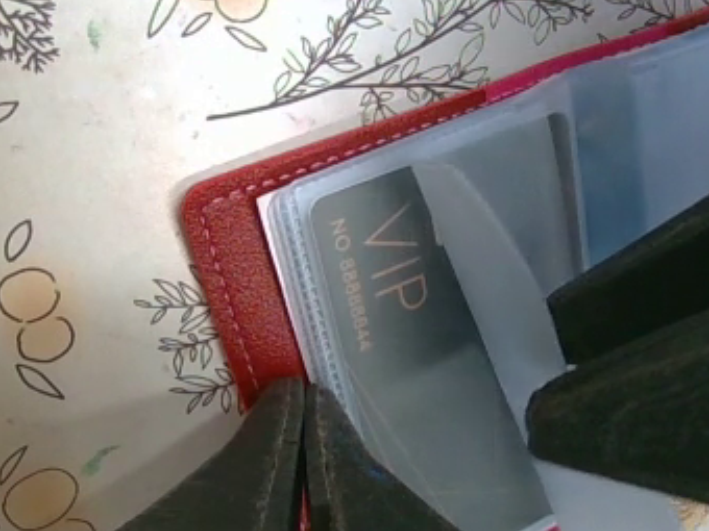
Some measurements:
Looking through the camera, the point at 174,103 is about 5.1 in away.
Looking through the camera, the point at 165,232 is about 5.3 in away.
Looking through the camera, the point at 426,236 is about 5.9 in away.
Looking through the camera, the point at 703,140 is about 6.7 in away.
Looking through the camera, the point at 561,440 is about 4.8 in away.
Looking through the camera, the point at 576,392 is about 4.7 in away.
